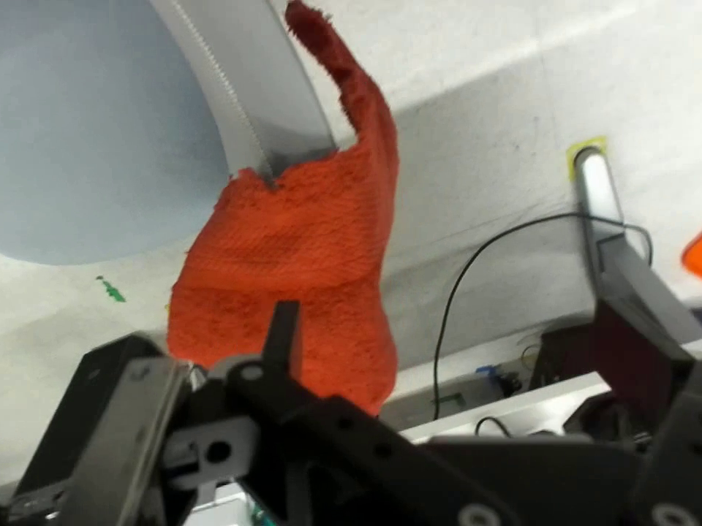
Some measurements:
**Question:** Is the surface at <665, 313> set back farther from the camera than the surface at <340, 497>? Write 1 for yes and 0 for no.
**Answer:** 1

**Question:** Is the surface at <89, 114> set back farther from the camera than the surface at <689, 155>? Write 1 for yes and 0 for no.
**Answer:** 0

**Question:** Is the surface at <532, 44> set back farther from the camera than the surface at <607, 251>? Write 1 for yes and 0 for no.
**Answer:** 0

**Question:** From the camera, how far is the surface at <78, 410>, in m?
**Answer:** The surface at <78, 410> sits about 1.221 m away.

